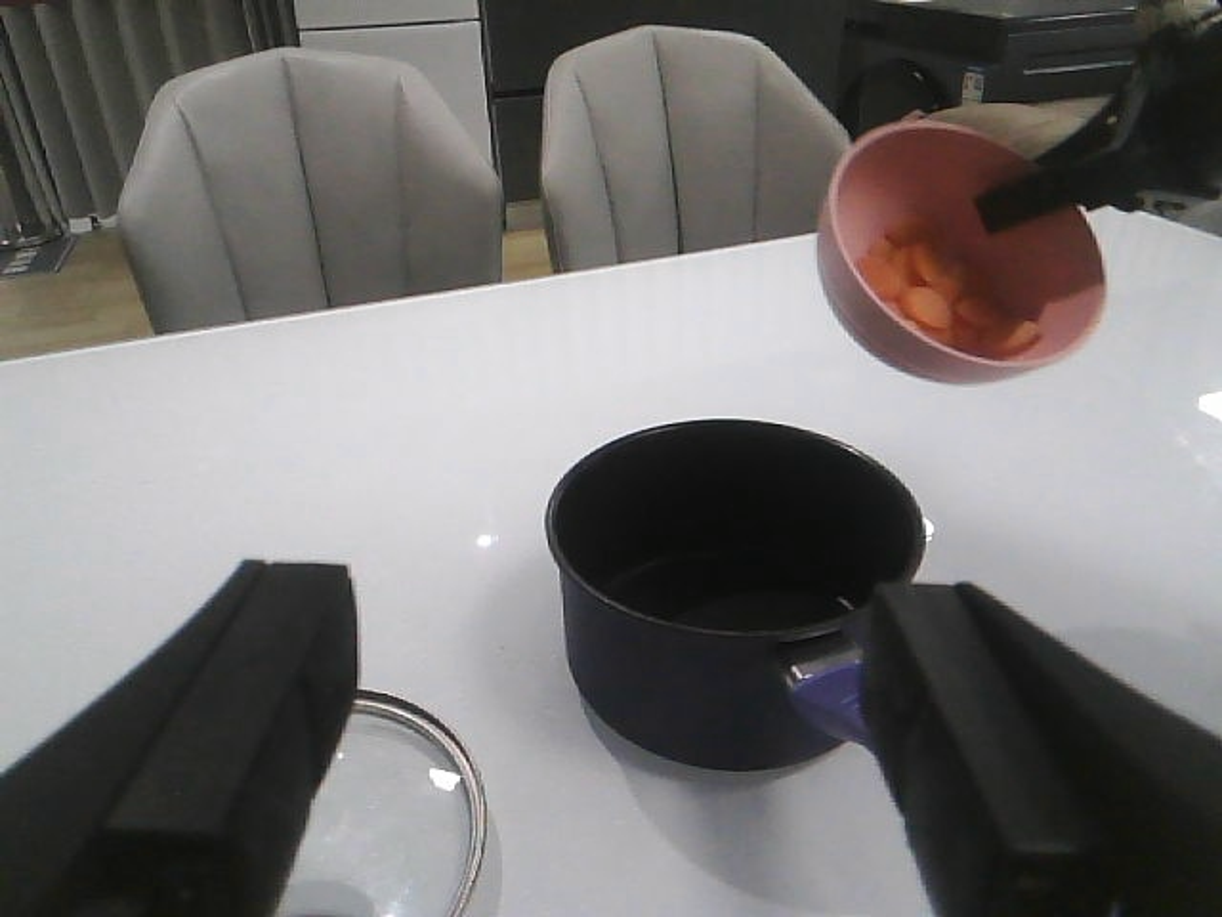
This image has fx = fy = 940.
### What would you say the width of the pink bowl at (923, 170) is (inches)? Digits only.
5.0

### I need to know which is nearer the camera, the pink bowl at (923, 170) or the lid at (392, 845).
lid

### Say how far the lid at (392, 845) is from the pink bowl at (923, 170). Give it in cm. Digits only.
38.9

